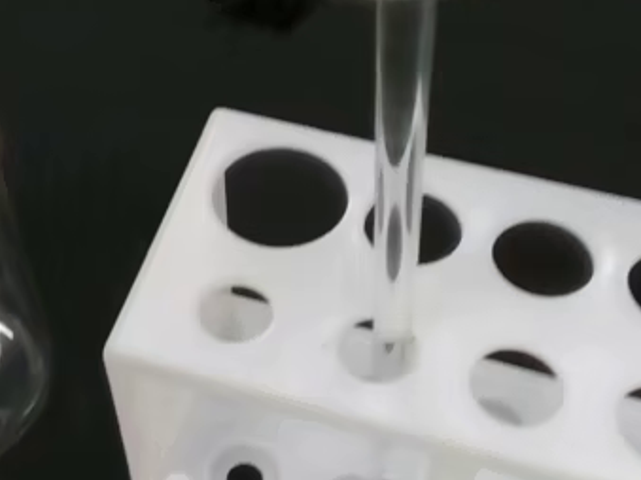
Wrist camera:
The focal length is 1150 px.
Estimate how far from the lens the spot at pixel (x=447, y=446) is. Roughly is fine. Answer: 0.22 m
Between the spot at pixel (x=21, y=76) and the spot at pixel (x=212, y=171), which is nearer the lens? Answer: The spot at pixel (x=212, y=171)
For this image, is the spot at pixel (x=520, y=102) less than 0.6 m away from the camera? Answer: Yes
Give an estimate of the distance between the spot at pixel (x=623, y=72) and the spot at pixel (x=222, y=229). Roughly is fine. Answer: 0.20 m
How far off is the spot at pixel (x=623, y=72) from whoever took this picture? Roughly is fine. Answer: 0.40 m
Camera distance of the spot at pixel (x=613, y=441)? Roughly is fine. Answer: 0.22 m
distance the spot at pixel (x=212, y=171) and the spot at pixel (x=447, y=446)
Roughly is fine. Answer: 0.08 m
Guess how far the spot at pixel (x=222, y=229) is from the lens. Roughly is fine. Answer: 0.25 m
